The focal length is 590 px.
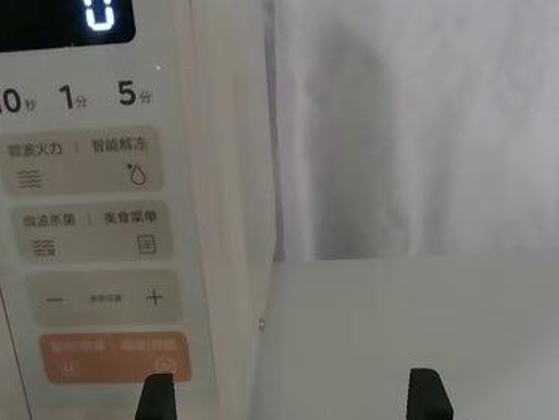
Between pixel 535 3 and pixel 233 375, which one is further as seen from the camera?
pixel 535 3

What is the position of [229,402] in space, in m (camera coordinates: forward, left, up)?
(0.241, 0.020, -0.078)

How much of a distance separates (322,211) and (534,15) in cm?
25.2

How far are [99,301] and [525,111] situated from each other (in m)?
0.438

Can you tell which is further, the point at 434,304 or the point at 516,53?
the point at 516,53

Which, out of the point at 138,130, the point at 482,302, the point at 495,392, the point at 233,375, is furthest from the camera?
the point at 482,302

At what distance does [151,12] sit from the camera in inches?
7.16

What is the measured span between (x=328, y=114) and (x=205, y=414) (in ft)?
1.157

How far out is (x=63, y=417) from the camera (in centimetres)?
23.9

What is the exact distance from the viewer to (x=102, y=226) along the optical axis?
208 mm

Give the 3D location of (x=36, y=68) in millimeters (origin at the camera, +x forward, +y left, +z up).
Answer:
(189, 80, 47)

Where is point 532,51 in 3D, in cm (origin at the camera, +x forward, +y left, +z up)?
(50.9, -21.9, 13.7)

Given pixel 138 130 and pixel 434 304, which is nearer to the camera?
pixel 138 130

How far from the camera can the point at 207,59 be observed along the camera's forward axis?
214 millimetres

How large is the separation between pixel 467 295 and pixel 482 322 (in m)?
0.037

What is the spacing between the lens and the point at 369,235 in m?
0.575

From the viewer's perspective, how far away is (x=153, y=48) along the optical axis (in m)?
0.186

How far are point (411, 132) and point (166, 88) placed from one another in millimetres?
384

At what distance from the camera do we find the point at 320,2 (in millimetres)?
501

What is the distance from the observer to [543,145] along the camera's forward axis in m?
0.536

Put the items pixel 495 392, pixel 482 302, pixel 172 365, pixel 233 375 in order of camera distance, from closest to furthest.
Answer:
pixel 172 365, pixel 233 375, pixel 495 392, pixel 482 302

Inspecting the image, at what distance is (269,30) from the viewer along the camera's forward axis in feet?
1.666

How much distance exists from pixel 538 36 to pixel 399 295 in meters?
0.259
